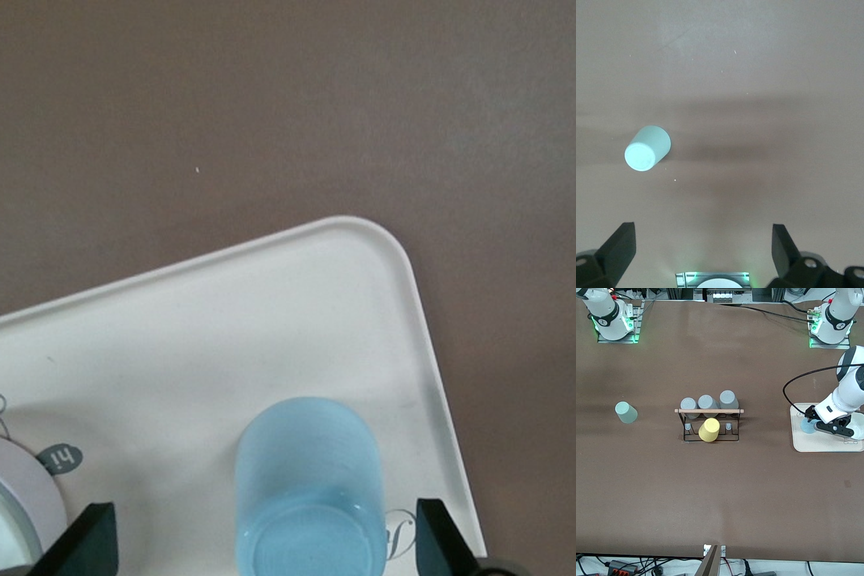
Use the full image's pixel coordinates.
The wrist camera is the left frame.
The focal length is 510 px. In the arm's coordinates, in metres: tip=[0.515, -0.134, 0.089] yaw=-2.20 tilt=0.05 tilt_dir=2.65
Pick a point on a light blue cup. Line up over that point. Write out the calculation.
Light blue cup: pixel (309, 525)
Going straight down, the gripper lands at: (269, 499)
Gap right in the image ≈ 0.013 m
Gap up in the image ≈ -0.006 m
Image right, in the arm's axes = (cos(yaw), sin(yaw)) = (cos(-2.20), sin(-2.20)) = (-0.589, -0.808)
Image up, in the arm's axes = (-sin(yaw), cos(yaw)) = (0.808, -0.589)
Move = gap right × image right + gap up × image up = 0.013 × (-0.589, -0.808) + (-0.006) × (0.808, -0.589) = (-0.013, -0.007) m
Target = tip + move = (0.515, -0.134) + (-0.013, -0.007) = (0.502, -0.141) m
Distance to move = √((-0.013)² + (-0.007)²) = 0.015 m
Lined up already (within 0.02 m)? 0.015 < 0.02, so yes
